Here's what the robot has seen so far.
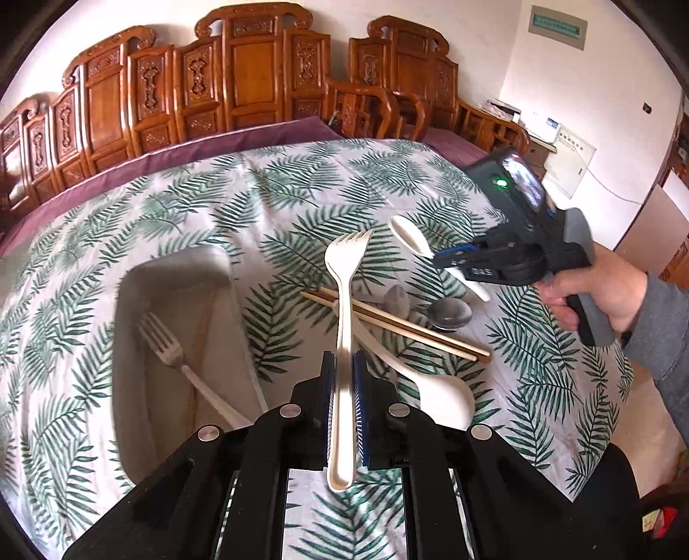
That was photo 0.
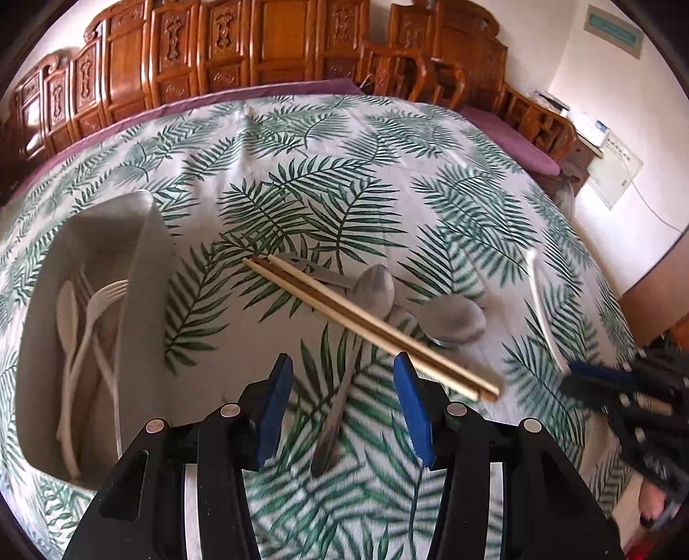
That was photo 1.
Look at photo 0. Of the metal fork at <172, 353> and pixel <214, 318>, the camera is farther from pixel <214, 318>.
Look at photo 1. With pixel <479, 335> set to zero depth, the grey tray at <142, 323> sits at -4.5 centimetres.
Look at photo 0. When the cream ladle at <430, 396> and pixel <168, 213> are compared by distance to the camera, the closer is the cream ladle at <430, 396>.
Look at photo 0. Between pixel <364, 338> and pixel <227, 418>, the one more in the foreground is pixel <227, 418>.
